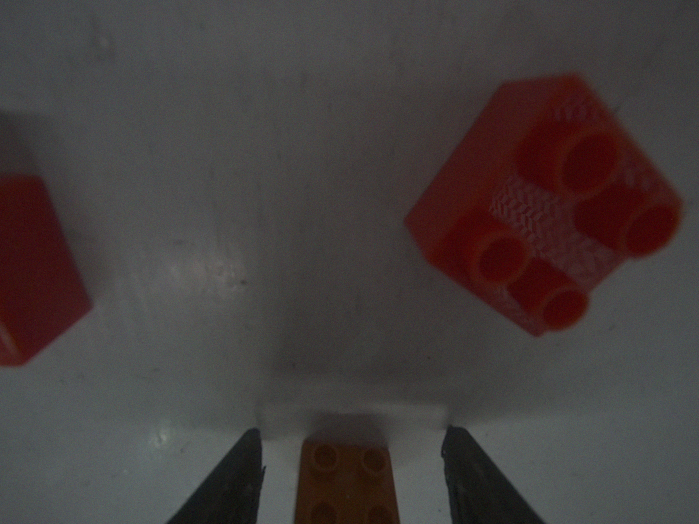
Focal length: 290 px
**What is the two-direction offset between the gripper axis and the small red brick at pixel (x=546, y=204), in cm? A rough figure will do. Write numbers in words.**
Right three centimetres / up seven centimetres

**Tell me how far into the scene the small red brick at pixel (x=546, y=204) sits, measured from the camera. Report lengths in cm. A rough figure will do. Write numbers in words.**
Five centimetres

